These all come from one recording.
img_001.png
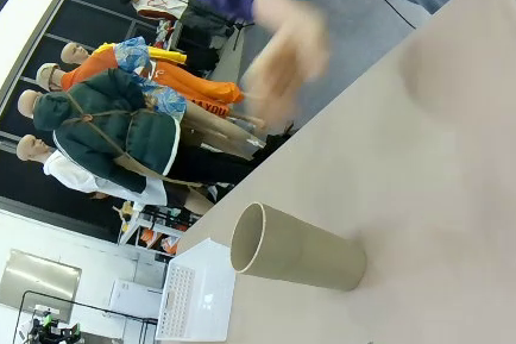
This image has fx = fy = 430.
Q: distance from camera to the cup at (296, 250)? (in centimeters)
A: 48.0 centimeters
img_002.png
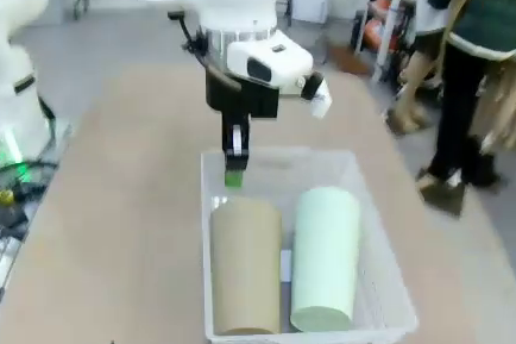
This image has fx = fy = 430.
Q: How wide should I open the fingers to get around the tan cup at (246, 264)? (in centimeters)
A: 7.3 centimeters
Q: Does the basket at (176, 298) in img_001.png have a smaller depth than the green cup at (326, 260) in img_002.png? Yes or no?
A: no
